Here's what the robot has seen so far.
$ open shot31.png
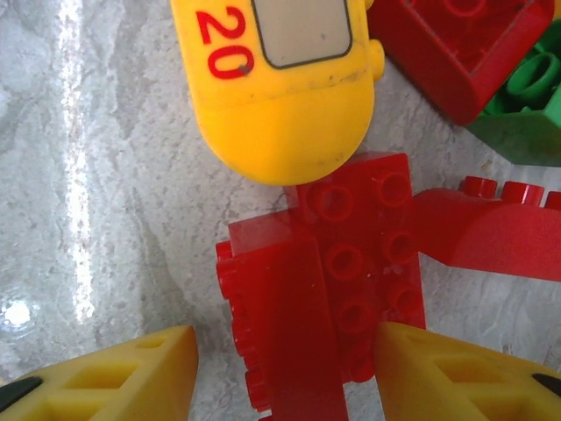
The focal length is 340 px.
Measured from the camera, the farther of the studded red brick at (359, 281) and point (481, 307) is point (481, 307).
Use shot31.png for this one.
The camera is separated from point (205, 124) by 6.7 centimeters.
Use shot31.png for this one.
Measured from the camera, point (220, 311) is 10.9 centimeters away.
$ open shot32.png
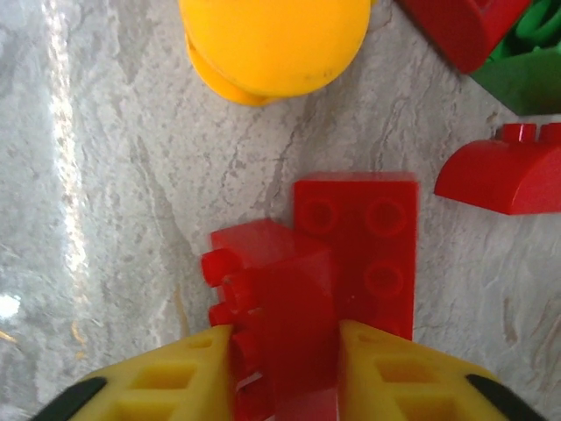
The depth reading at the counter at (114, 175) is 9.5 centimeters.
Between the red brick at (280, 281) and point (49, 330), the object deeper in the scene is point (49, 330).
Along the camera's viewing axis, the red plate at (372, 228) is 9.4 centimeters out.
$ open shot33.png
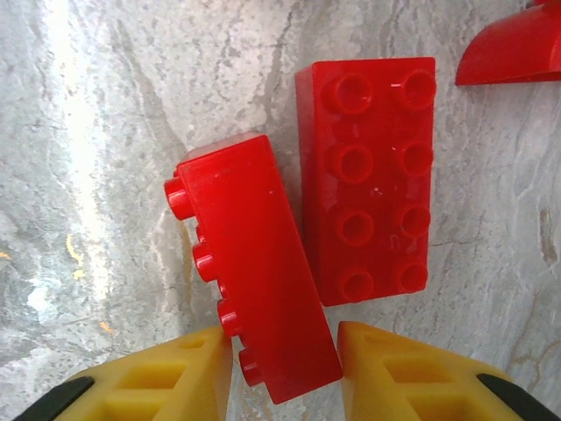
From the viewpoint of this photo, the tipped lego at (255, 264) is 7.5 centimeters away.
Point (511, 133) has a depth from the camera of 11.3 centimeters.
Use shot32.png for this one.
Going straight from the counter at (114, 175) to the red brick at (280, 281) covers 5.7 centimeters.
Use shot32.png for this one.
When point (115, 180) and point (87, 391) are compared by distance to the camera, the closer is point (87, 391).
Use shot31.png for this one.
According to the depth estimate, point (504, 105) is 10.0 centimeters from the camera.
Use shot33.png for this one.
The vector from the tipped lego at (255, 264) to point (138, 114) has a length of 5.2 centimeters.
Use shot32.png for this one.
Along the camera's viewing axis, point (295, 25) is 6.6 centimeters out.
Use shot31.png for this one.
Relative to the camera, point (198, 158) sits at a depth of 9.9 centimeters.
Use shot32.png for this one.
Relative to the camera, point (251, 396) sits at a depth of 8.1 centimeters.
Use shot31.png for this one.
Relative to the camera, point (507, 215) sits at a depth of 8.6 centimeters.
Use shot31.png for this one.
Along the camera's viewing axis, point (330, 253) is 8.8 centimeters out.
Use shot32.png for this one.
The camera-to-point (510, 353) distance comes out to 14.5 centimeters.
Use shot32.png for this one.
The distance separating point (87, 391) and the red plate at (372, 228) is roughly 7.4 centimeters.
